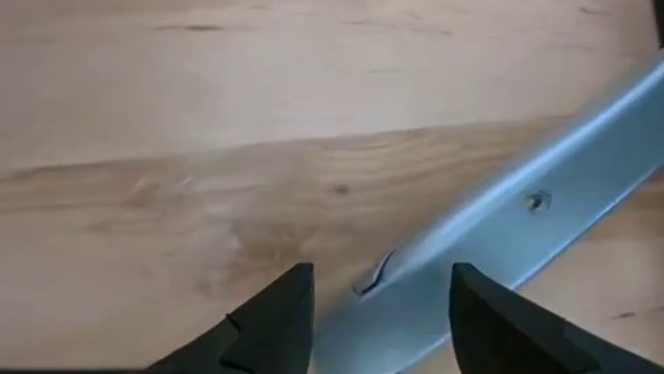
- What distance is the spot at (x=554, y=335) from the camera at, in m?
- 0.067m.
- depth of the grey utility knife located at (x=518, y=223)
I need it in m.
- 0.131m.
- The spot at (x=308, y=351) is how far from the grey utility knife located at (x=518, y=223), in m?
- 0.076m.
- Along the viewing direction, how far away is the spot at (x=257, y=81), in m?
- 0.137m.
